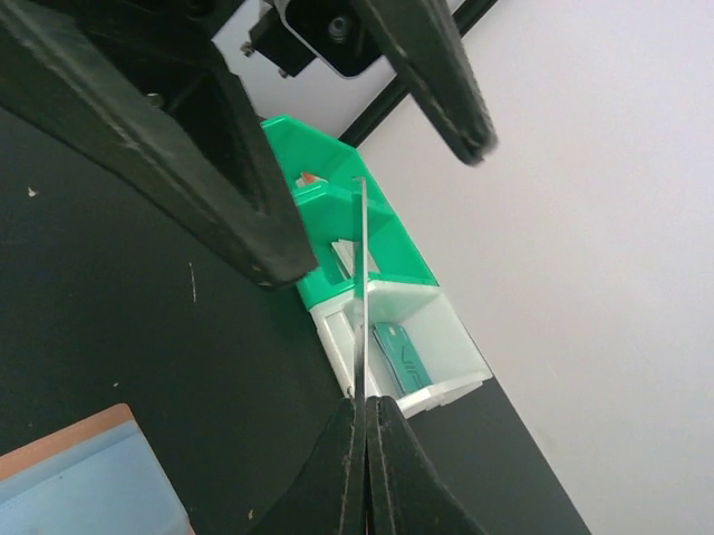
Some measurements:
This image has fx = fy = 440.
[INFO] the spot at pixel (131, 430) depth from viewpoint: 250 millimeters
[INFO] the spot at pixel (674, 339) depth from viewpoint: 562 millimeters
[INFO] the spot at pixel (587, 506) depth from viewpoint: 610 millimeters
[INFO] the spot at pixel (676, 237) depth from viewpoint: 566 millimeters
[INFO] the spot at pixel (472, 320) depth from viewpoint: 732 millimeters
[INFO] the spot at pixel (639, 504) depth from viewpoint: 573 millimeters
